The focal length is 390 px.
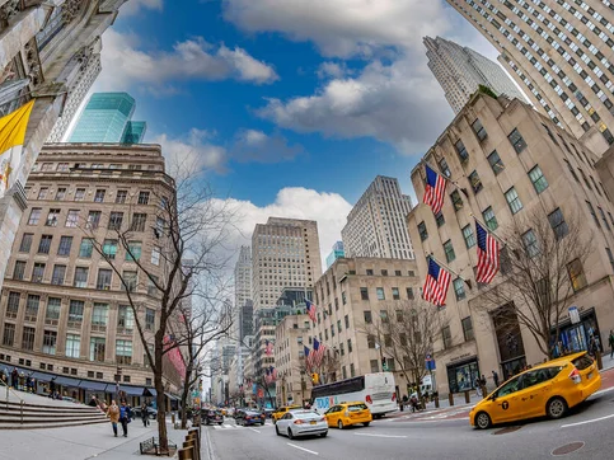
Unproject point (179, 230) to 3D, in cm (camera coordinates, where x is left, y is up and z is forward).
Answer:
(541, -3, 1643)

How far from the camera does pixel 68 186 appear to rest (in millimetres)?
54831

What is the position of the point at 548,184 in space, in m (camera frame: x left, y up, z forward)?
(-17.84, 3.33, 29.19)

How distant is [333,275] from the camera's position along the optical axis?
6636cm

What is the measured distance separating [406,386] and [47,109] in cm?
5531

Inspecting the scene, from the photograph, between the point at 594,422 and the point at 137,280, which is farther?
the point at 137,280

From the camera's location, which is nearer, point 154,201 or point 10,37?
point 10,37

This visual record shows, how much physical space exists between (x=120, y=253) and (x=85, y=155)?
840 inches

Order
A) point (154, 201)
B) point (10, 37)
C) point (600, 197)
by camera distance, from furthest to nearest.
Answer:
point (154, 201), point (600, 197), point (10, 37)

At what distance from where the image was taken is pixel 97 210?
53.4 meters

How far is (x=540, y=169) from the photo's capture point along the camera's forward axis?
2996 centimetres

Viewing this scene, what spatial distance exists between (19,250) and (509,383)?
5715 centimetres

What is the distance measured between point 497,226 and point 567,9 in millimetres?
74266

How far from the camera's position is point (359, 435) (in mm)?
16144

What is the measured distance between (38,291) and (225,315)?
34464 mm

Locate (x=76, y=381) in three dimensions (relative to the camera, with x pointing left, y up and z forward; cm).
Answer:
(2582, -1704, 4310)

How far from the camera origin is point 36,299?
46850mm

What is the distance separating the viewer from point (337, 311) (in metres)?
65.0

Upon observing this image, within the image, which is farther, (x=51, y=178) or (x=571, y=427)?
(x=51, y=178)

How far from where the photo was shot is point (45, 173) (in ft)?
181

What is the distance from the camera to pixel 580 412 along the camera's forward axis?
10599mm

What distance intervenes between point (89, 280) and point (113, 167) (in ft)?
64.9

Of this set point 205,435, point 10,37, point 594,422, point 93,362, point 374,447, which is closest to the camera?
point 594,422
